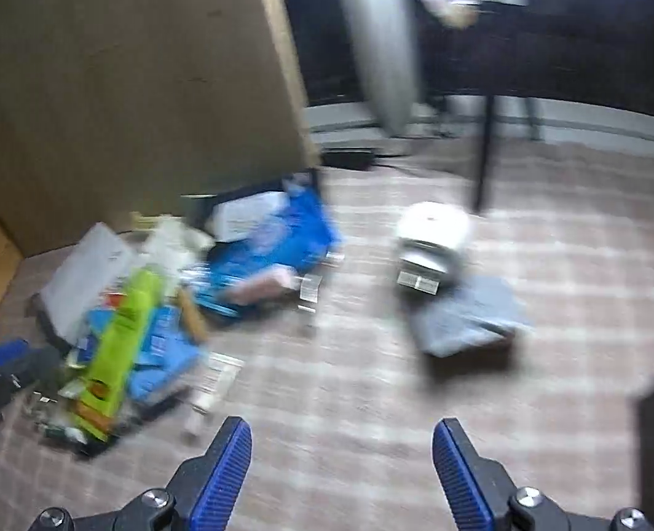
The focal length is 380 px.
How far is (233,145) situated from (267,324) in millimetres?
173

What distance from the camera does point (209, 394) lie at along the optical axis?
0.27 metres

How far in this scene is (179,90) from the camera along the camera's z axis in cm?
30.9

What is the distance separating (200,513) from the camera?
6.6 cm

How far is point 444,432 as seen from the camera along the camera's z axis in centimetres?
9.8

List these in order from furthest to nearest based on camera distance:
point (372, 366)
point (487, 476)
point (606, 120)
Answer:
point (606, 120)
point (372, 366)
point (487, 476)

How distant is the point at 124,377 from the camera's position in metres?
0.28

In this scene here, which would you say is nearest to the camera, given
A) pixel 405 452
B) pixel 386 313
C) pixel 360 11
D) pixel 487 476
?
pixel 487 476

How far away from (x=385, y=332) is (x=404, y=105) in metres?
0.26

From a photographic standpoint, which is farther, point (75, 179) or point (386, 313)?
point (75, 179)

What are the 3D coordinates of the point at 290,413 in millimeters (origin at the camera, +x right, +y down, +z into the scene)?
(-26, 102, 248)

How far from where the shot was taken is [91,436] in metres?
0.27

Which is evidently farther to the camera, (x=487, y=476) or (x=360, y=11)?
(x=360, y=11)

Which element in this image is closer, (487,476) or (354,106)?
(487,476)

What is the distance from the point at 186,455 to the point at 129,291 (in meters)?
0.15

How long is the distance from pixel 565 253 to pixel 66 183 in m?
0.56

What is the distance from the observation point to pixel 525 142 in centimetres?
36.7

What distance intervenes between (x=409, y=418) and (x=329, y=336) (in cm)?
8.7

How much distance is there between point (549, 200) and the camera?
1.020ft

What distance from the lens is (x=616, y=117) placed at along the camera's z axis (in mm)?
347

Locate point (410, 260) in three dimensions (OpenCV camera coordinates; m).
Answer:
(0.057, -0.004, 0.253)

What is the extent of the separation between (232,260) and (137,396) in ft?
0.48

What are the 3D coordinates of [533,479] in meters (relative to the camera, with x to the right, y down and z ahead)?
(0.128, 0.127, 0.179)
